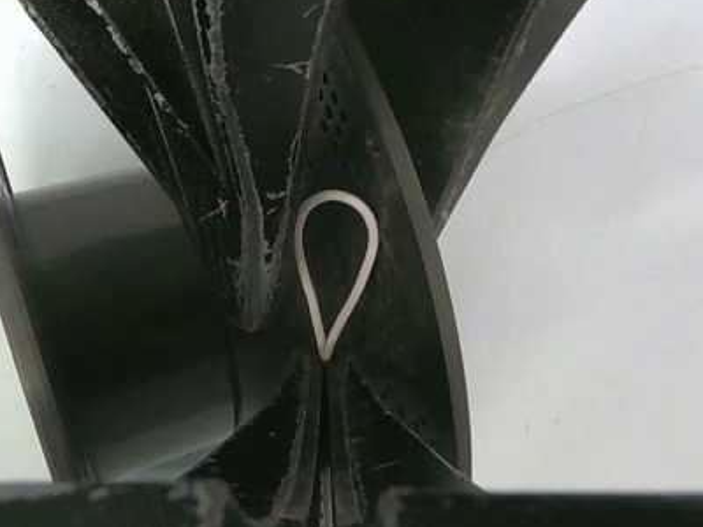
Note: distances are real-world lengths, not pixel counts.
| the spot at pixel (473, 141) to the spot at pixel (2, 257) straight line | 8.6 centimeters |
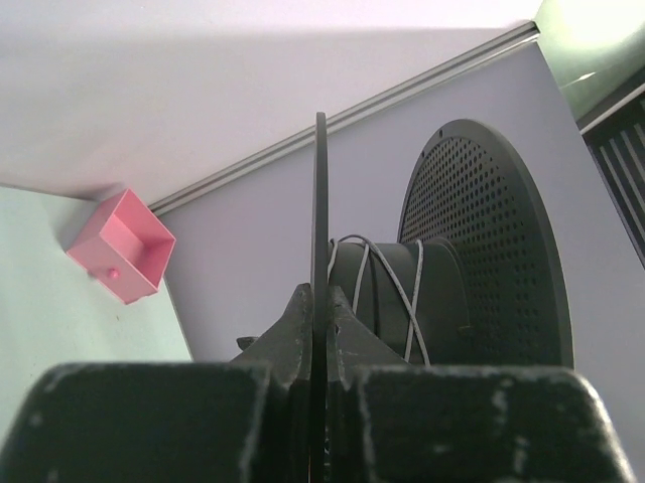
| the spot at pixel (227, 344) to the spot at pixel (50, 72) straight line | 65.6 centimeters |
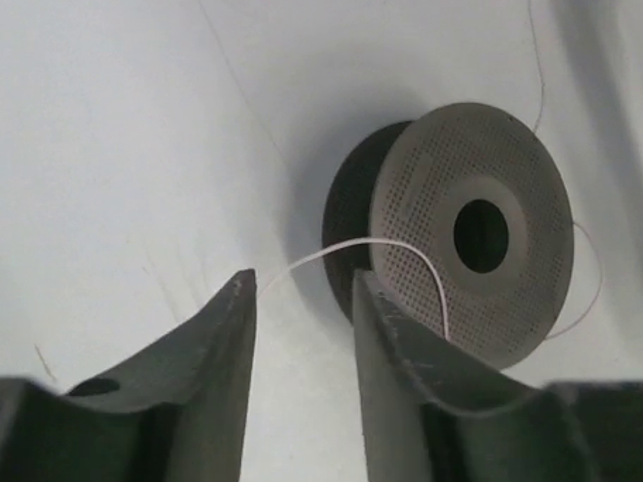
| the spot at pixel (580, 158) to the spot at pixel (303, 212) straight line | 32.3 centimeters |
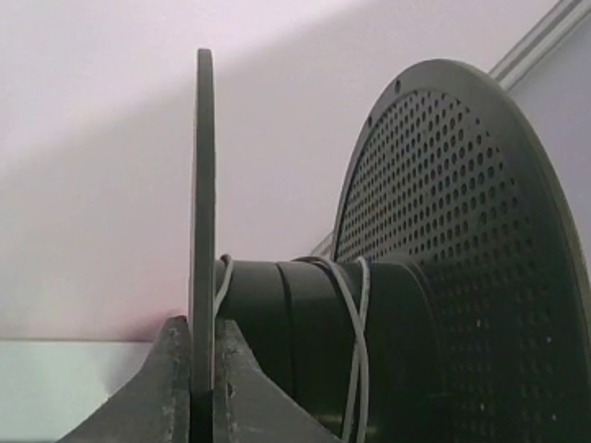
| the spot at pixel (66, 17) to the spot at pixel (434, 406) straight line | 45.9 centimeters |
